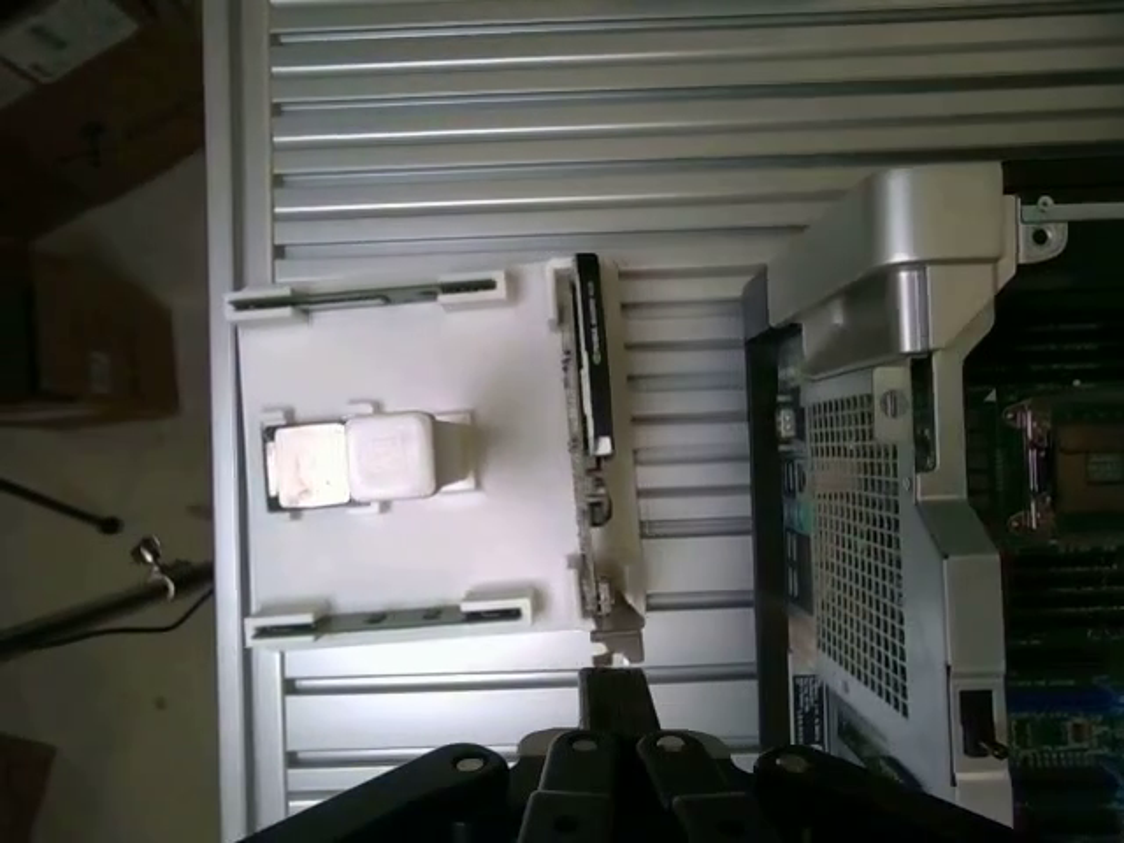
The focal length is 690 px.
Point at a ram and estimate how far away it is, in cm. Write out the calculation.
Pixel: (592, 350)
Endpoints: (589, 253), (599, 458)
Size in the image = √((599 - 589)² + (458 - 253)²) = 205 px
True size ≈ 9.1 cm
Depth = focal length × true size / size in the image = 690 × 9.1 / 205 = 30.6 cm
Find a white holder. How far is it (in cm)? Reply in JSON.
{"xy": [403, 350], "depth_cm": 37.1}
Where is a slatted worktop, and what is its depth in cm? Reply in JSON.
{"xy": [527, 104], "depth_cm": 38.3}
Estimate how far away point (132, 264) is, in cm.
127.4
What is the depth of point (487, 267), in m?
0.381
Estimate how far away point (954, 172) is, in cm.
20.5
